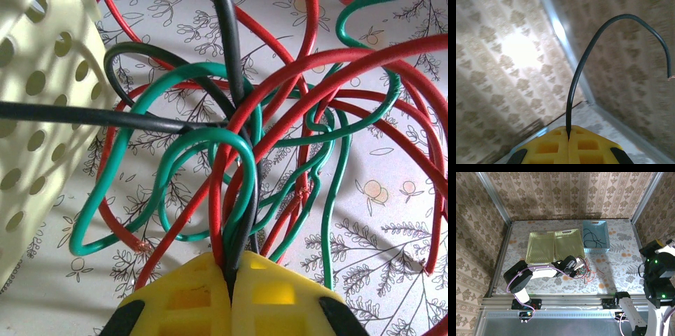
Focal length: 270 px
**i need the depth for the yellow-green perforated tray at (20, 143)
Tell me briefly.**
Somewhere near 8cm.

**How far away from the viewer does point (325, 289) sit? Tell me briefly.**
It's 7cm away.

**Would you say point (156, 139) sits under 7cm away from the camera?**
No

